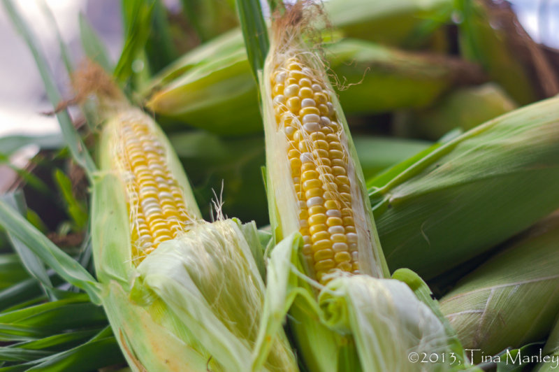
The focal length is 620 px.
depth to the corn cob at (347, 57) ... 41.3 centimetres
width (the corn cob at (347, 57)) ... 7.1 centimetres
